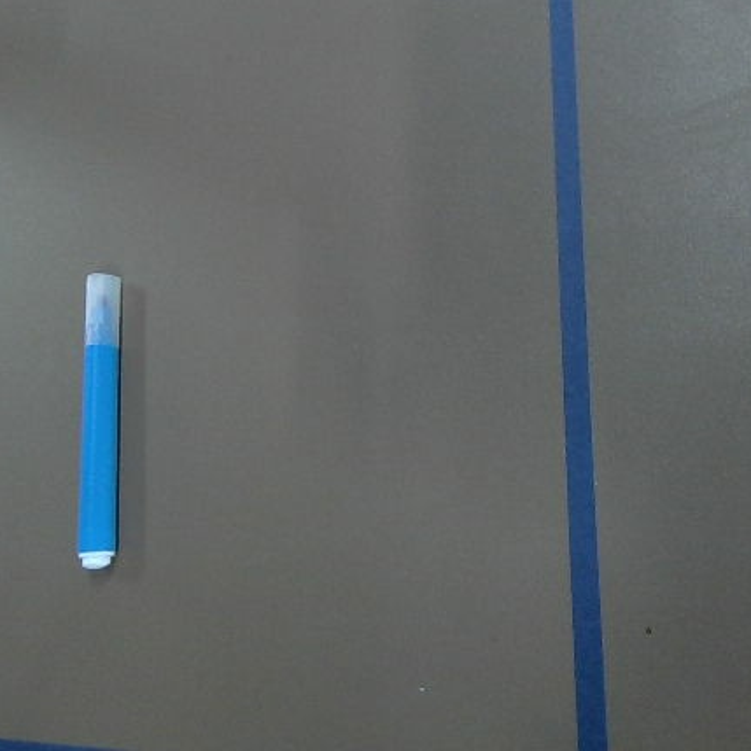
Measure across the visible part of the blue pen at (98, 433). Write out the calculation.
Actual span ~ 13.5 cm
Endpoints: (96, 568), (102, 274)
Span in the image = sqrt((102 - 96)**2 + (568 - 274)**2) = 294 px
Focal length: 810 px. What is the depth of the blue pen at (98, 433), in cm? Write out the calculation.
Distance = focal length * actual span / span in the image = 810 * 13.5 / 294 = 37.2 cm
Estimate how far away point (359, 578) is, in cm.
31.7
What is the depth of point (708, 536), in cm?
28.2
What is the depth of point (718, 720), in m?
0.266
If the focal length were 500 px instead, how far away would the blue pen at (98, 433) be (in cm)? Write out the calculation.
Distance = focal length * actual span / span in the image = 500 * 13.5 / 294 = 23.0 cm
